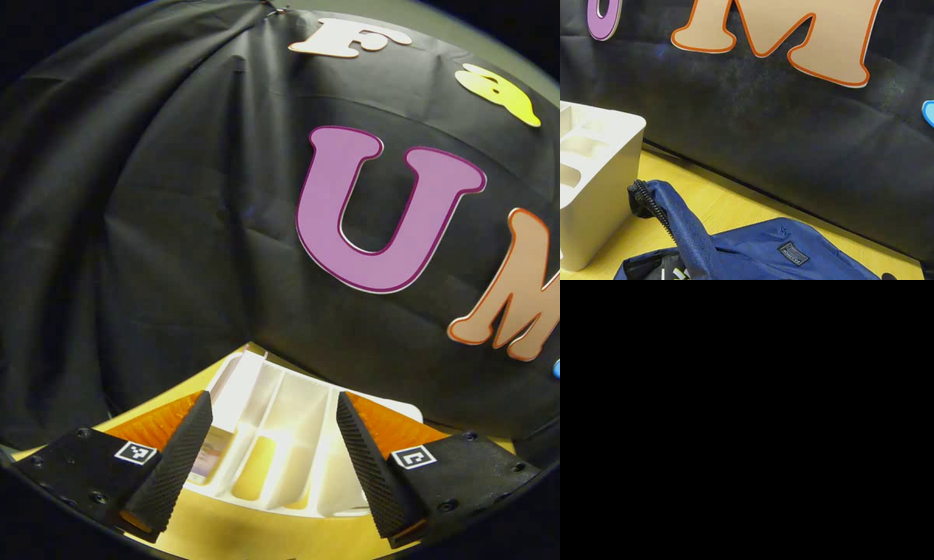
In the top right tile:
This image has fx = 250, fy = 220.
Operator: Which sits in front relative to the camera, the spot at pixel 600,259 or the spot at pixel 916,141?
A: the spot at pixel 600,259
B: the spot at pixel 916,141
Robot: A
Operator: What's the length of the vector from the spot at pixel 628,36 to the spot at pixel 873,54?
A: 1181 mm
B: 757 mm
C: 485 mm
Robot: C
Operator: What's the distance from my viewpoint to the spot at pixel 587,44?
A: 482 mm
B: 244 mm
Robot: A
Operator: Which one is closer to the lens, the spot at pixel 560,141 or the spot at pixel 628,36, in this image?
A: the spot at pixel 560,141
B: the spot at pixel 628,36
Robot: A
